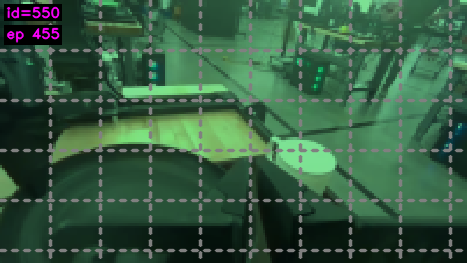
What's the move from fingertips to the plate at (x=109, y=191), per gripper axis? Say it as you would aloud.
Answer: left: sixteen centimetres; down: eleven centimetres; forward: fifteen centimetres
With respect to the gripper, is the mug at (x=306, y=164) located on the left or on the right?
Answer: right
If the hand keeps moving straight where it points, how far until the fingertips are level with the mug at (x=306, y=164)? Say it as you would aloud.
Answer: twenty centimetres
